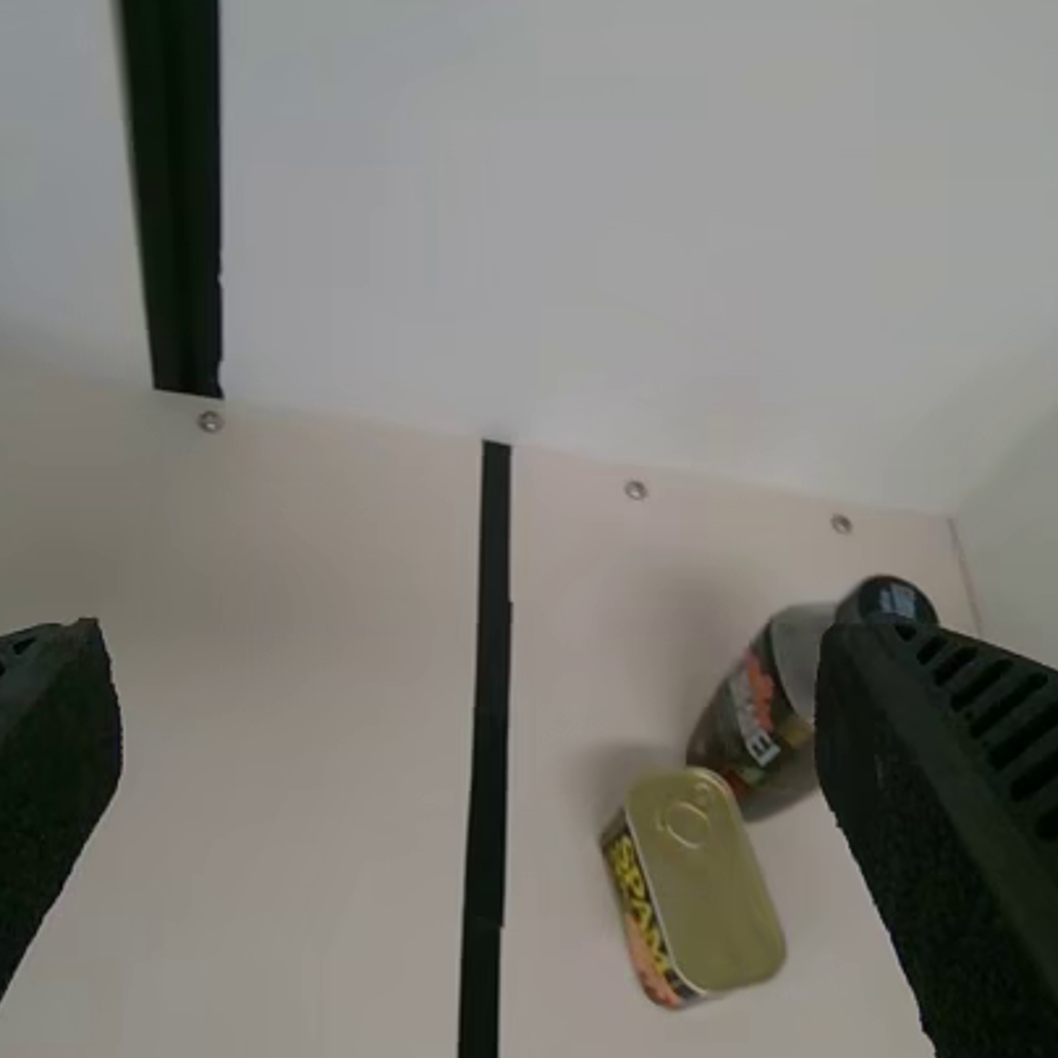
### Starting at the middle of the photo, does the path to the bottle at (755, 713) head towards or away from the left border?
away from

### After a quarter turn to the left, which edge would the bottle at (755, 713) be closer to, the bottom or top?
top

